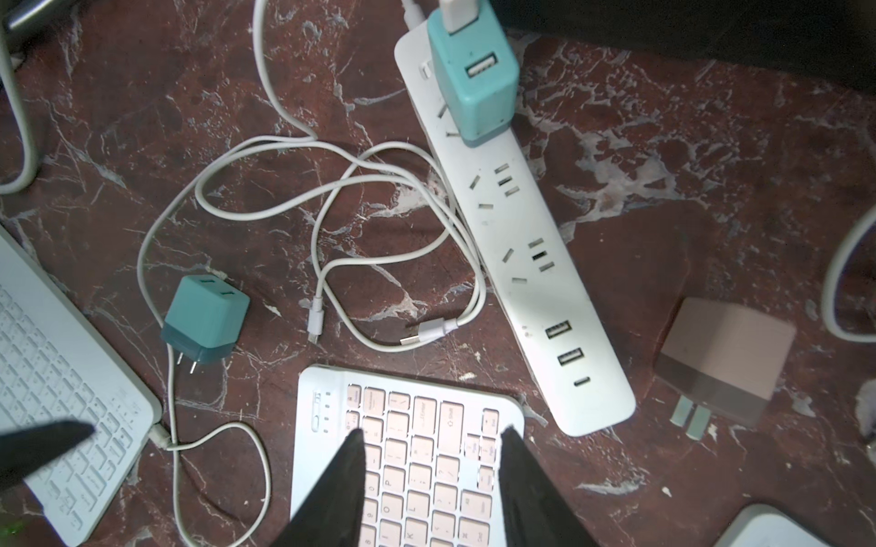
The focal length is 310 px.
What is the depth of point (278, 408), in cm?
22.2
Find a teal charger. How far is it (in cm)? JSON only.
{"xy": [205, 316], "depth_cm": 20.3}
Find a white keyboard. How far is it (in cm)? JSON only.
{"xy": [433, 428], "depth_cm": 19.4}
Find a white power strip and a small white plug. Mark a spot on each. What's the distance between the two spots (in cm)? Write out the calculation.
White power strip: at (545, 302), depth ≈ 16.1 cm
Small white plug: at (315, 317), depth ≈ 20.6 cm
Gap across the image ≈ 13.8 cm
Depth gap = 20.6 - 16.1 = 4.5 cm
Total distance = sqrt(gap across the image^2 + depth gap^2) = sqrt(13.8^2 + 4.5^2) = 14.5 cm
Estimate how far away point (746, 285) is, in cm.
16.4
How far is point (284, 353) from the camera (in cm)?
22.1
